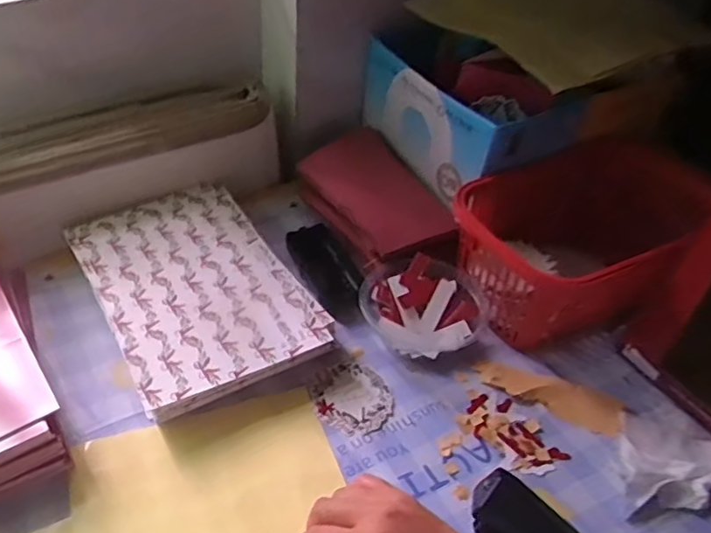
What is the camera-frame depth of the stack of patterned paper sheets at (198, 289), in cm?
59.8
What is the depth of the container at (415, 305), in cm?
57.3
